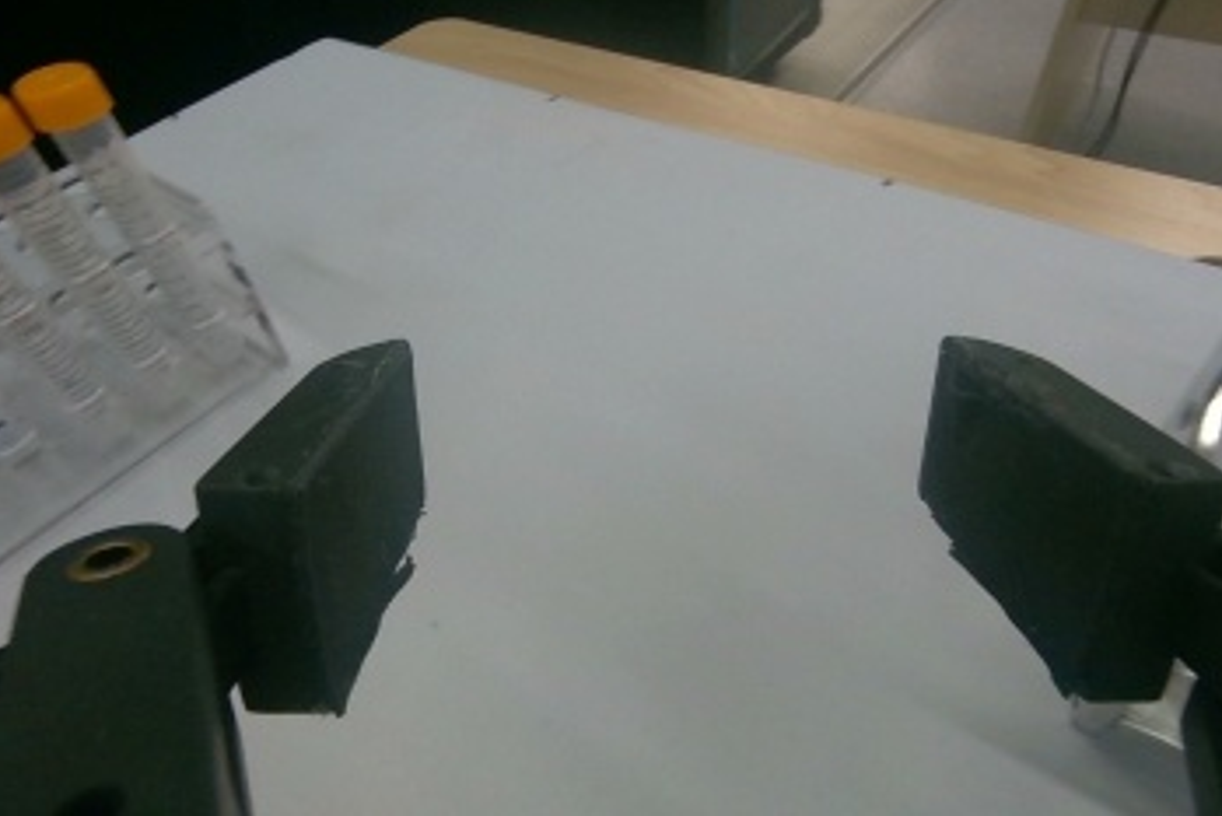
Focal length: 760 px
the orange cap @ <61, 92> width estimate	2.1 centimeters
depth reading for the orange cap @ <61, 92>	21.0 centimeters
